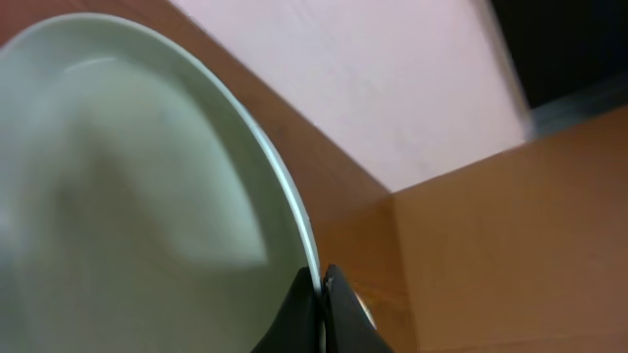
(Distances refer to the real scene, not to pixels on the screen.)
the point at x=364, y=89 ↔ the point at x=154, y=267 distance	56.3 centimeters.
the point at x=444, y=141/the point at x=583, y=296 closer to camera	The point at x=583, y=296.
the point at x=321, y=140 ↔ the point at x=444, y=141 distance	29.5 centimeters.
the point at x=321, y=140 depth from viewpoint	72.1 centimeters.
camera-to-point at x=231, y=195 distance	13.3 centimeters.
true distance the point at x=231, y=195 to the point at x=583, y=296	70.4 centimeters.
